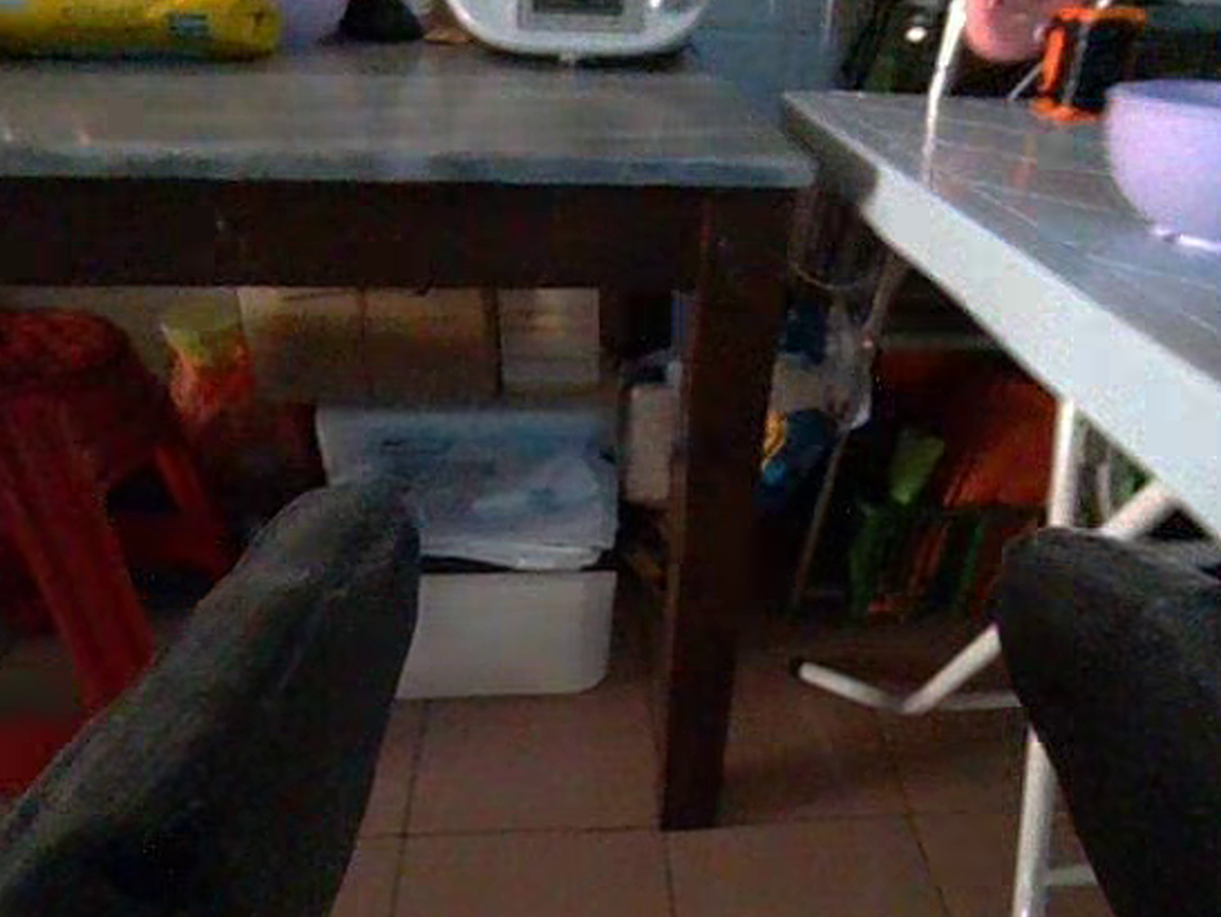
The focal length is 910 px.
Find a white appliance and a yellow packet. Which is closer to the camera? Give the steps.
White appliance: pixel (571, 10), depth ≈ 86.0 cm
Yellow packet: pixel (21, 16), depth ≈ 77.4 cm
Depths: 77.4 < 86.0
Closer: yellow packet
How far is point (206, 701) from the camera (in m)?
0.063
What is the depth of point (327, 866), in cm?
7.6
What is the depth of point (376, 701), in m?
0.087
